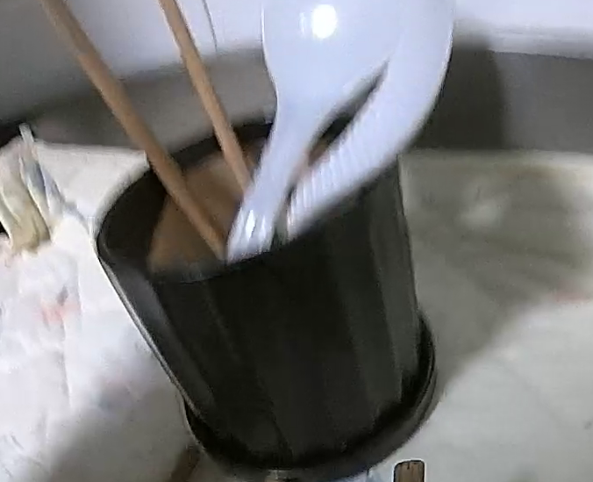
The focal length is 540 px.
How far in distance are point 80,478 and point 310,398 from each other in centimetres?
13.8

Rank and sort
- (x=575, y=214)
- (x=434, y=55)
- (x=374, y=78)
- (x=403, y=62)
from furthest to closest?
(x=575, y=214), (x=374, y=78), (x=403, y=62), (x=434, y=55)

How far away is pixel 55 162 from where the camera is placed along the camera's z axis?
16.10 inches

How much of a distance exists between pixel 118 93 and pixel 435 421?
0.180 m

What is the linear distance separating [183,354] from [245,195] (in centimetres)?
7.0

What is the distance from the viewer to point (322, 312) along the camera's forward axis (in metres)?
0.154

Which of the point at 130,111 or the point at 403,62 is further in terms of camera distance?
the point at 130,111

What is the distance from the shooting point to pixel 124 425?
24.8cm

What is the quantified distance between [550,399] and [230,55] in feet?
0.817

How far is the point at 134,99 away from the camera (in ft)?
1.138

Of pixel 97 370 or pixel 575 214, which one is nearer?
pixel 575 214

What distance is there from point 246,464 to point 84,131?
0.294 meters

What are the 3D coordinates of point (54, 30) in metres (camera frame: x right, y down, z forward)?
(-0.190, -0.176, 0.372)

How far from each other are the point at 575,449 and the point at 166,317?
0.155m

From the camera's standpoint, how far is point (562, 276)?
24.2 cm

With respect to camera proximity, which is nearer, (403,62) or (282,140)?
(403,62)

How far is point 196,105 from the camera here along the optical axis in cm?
32.9

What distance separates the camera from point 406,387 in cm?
20.1

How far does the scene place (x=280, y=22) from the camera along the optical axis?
20.8 cm

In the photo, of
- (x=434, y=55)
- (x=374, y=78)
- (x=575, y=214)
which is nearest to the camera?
(x=434, y=55)

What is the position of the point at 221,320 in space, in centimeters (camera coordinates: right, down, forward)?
(-2.1, 2.1, 14.7)

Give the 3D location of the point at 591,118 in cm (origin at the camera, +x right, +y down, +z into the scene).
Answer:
(13.3, -6.7, 22.7)

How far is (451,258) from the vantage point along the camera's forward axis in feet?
0.907
